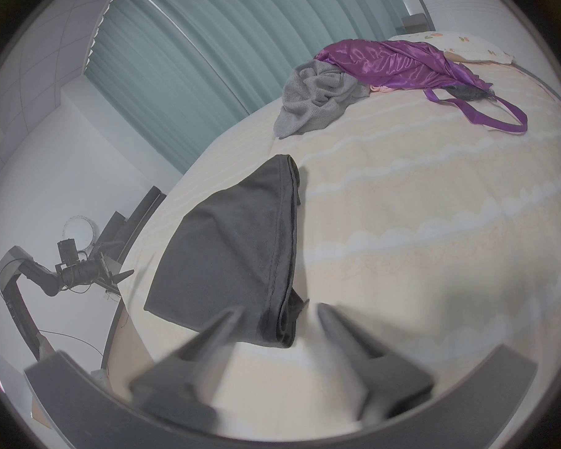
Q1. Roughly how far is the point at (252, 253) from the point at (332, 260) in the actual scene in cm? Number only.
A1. 8.4

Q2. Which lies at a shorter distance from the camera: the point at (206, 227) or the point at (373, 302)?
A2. point at (373, 302)

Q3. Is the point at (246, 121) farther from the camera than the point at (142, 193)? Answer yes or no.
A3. No

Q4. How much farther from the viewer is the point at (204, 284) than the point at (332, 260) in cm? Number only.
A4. 5.7

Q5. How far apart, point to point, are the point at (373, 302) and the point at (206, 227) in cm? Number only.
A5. 24.4

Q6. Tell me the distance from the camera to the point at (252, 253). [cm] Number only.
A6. 16.7

